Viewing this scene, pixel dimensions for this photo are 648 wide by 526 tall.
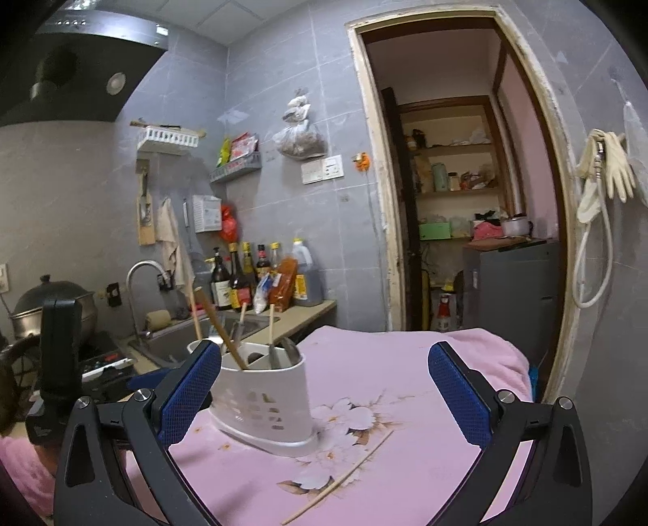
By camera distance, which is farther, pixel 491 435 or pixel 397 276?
pixel 397 276

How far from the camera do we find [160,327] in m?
0.74

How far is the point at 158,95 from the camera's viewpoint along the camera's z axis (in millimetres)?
717

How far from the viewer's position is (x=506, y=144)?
4.392ft

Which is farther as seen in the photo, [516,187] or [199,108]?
[516,187]

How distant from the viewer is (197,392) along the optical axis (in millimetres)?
81

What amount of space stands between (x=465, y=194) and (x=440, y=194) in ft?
0.72

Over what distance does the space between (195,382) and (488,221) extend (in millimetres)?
1977

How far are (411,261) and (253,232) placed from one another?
95.1 centimetres

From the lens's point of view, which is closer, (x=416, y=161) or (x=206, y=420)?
(x=206, y=420)

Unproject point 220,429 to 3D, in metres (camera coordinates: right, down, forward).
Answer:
(-0.146, 0.229, 0.285)

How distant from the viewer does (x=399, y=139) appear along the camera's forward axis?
143.4 cm

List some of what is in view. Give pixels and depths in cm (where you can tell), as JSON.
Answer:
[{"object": "pot", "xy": [28, 325]}, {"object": "open doorway", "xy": [466, 202], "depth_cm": 173.8}, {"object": "white plastic utensil caddy", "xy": [263, 405], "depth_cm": 23.8}]

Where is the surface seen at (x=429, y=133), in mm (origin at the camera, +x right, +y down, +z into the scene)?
(928, -1184, 1774)

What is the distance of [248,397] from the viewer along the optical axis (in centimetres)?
24.1

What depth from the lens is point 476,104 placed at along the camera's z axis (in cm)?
142.4

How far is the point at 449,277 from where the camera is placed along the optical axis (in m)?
1.87

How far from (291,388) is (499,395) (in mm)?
213
